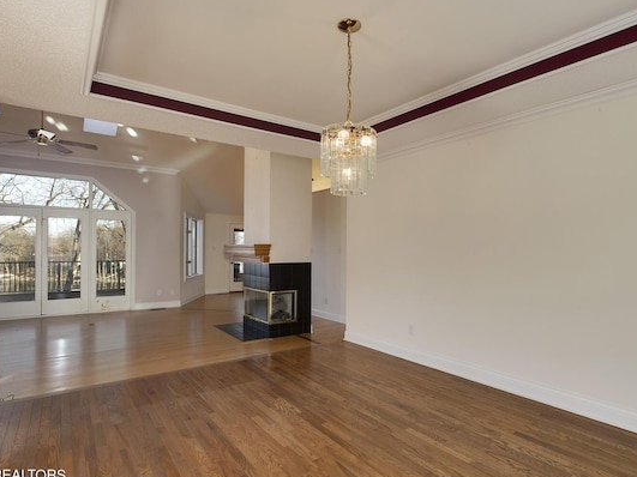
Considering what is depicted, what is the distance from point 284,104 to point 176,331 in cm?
421

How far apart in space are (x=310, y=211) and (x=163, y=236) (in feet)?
13.1

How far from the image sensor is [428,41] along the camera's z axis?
2.60 metres

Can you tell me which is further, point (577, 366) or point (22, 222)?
point (22, 222)

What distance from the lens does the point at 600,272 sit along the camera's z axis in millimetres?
2823

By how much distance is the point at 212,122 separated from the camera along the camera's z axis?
3.86 m

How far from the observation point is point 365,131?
2.61 meters

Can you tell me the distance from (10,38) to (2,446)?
269cm

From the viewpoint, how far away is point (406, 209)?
4.55 meters

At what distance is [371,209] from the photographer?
5085mm

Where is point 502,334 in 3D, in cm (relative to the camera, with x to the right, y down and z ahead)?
(181, 95, 347)

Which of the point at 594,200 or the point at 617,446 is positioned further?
the point at 594,200

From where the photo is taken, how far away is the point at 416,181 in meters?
4.43

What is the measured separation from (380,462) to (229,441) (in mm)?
1072

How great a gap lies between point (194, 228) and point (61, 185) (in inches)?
130

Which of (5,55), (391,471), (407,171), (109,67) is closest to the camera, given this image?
(391,471)

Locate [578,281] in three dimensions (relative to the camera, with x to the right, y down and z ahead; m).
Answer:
(2.20, 0.36, 2.94)

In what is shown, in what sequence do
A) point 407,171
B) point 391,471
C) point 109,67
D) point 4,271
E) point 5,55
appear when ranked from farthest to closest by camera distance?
1. point 4,271
2. point 407,171
3. point 109,67
4. point 5,55
5. point 391,471

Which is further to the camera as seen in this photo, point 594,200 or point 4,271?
point 4,271

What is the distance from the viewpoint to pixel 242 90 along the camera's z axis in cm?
346

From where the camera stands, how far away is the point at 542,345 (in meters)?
3.16

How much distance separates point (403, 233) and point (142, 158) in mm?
5838

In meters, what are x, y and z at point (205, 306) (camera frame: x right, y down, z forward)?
(-2.62, 1.59, 8.69)
